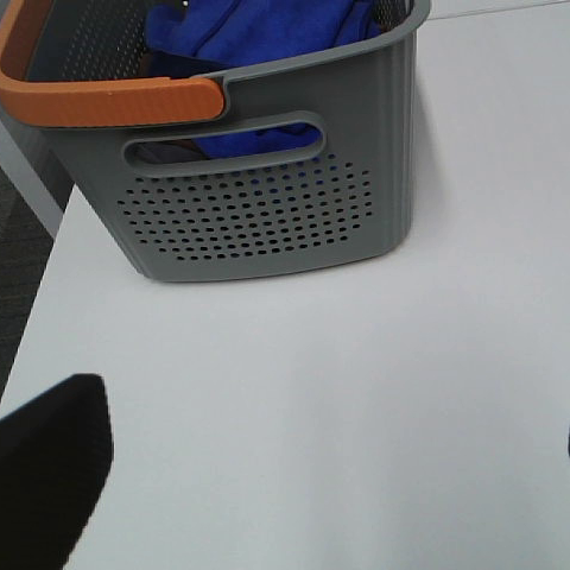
[request] If the gripper shifted slightly right, as seen from its camera, would its distance to the orange handle at pixel (94, 101) become larger or smaller?
[reply] larger
[request] Which way should the camera pan to bring the orange handle at pixel (94, 101) to the middle of the frame: left or right?
[reply] left
